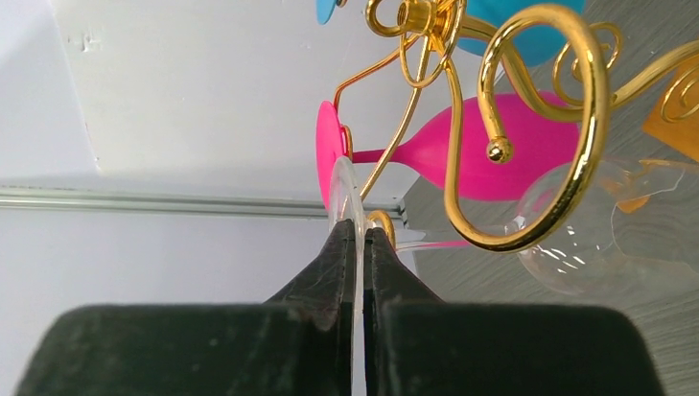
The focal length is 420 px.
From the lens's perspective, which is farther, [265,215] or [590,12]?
[265,215]

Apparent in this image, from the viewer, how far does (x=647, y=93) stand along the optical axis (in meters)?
0.395

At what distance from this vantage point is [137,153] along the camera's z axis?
71.6cm

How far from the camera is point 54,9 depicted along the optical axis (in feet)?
1.591

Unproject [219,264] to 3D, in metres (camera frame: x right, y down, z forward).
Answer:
(-0.250, 0.128, 0.813)

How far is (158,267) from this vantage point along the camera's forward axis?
0.777 m

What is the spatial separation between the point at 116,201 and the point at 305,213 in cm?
36.2

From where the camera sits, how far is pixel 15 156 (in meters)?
0.693

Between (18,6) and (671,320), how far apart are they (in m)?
0.756

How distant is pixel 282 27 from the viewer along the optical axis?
0.532 meters

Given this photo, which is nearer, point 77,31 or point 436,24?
point 436,24

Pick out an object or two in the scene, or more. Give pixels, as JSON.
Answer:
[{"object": "gold scroll", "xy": [536, 104]}, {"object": "bowl", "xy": [651, 229]}]

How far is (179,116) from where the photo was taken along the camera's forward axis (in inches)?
25.60

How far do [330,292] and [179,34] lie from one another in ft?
1.771

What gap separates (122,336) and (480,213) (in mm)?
640

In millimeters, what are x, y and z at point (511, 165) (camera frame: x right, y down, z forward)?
(107, -21, 269)

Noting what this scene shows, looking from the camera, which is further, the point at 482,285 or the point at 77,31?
the point at 482,285

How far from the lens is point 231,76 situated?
0.593 m
